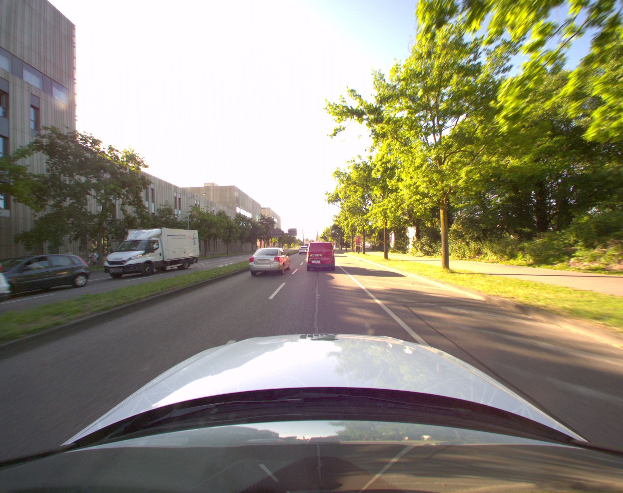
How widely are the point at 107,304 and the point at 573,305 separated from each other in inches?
410

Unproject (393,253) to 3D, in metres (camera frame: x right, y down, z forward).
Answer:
(10.57, 1.15, 31.83)

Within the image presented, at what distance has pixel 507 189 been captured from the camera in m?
15.9

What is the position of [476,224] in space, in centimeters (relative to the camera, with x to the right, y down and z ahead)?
(1251, -155, 1814)

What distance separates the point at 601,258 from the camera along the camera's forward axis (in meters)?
10.1

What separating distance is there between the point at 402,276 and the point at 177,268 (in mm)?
15238

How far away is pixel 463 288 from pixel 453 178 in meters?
3.72

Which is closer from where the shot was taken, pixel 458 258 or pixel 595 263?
pixel 595 263

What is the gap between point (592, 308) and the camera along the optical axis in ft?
16.0

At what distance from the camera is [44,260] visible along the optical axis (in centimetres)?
905

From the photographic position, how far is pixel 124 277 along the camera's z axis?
42.6 ft

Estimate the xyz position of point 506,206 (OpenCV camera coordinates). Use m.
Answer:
(13.97, -2.77, 17.09)

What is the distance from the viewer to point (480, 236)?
18.5 m

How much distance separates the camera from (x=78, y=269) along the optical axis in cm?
996

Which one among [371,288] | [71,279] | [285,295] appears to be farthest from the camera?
[71,279]

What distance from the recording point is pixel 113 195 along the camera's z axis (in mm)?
18219

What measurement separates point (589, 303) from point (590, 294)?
116 cm

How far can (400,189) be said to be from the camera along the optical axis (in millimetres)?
14191

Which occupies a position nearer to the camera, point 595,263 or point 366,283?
point 366,283

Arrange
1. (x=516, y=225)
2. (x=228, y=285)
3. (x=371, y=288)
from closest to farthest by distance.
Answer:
1. (x=371, y=288)
2. (x=228, y=285)
3. (x=516, y=225)

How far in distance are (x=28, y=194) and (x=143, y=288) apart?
1542 cm

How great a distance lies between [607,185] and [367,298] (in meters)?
16.8
